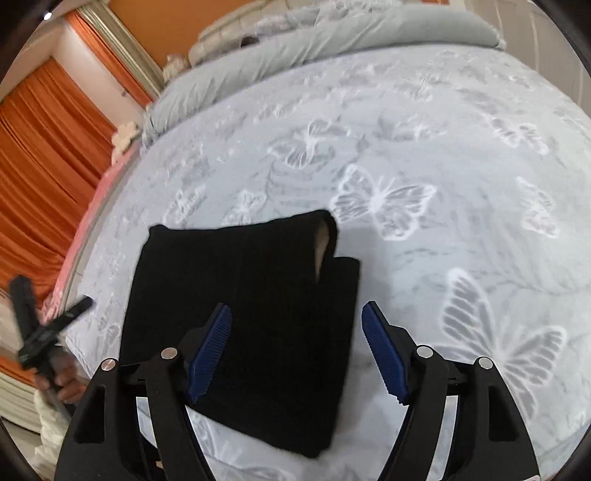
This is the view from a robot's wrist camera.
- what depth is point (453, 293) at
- Relative to the camera, point (453, 293) sits at a depth of 15.6 cm.
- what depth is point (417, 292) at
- Relative to the camera, point (417, 292) sits at a depth of 17.2 cm.
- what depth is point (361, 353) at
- Relative to the camera, point (361, 353) sits at a depth of 16.7 cm.
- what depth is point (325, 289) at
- Relative to the camera, point (325, 289) sits at a depth of 19.5 cm.
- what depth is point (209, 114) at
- Relative to the camera, point (209, 114) sits at a depth of 74.4 cm.
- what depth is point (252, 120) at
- Relative to the camera, point (252, 120) sits at a depth of 49.1 cm.
